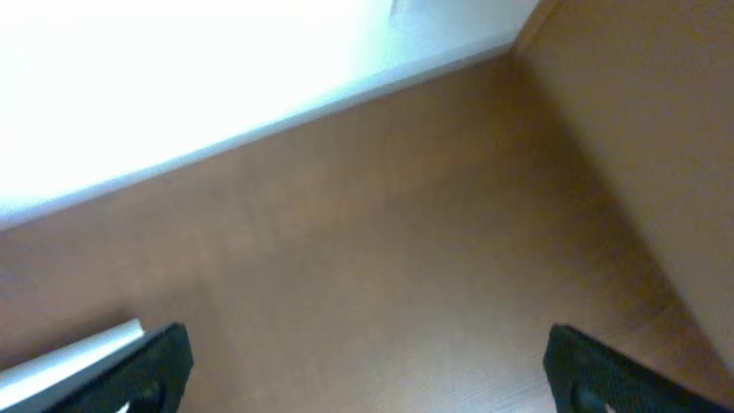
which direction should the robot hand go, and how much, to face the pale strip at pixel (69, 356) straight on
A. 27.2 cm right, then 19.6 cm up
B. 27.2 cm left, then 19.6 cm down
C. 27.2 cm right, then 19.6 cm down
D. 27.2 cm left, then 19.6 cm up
B
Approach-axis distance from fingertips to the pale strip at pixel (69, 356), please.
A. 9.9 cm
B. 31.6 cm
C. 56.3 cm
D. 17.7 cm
D
